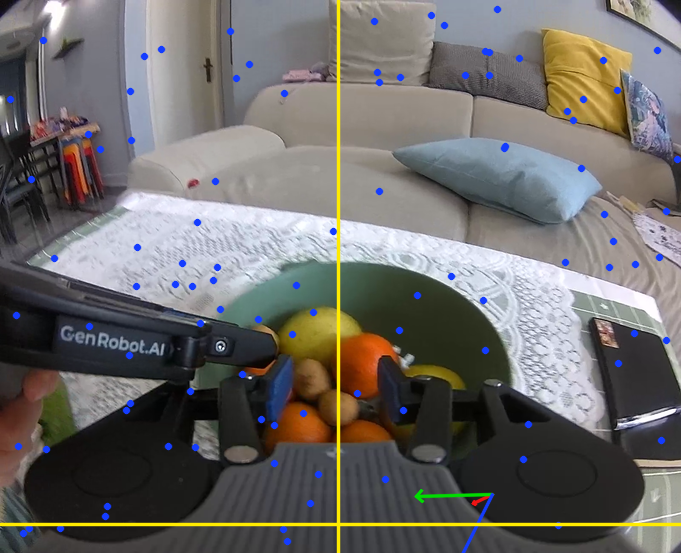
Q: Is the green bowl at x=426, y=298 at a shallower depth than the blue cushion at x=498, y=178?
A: Yep.
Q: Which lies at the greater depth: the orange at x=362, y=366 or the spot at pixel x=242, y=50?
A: The spot at pixel x=242, y=50.
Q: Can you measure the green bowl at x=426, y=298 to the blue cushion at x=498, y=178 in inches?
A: ~18.2 in.
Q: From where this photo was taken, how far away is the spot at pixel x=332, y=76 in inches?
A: ~45.4 in.
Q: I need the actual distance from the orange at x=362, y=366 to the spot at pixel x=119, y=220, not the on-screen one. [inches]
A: ~26.5 in.
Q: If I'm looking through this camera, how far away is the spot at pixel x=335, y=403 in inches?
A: ~7.4 in.
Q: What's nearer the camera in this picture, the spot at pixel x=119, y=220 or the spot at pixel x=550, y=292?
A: The spot at pixel x=550, y=292.
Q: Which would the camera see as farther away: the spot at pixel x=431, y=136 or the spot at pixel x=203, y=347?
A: The spot at pixel x=431, y=136.
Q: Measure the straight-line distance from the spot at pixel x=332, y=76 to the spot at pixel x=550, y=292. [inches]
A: ~48.9 in.
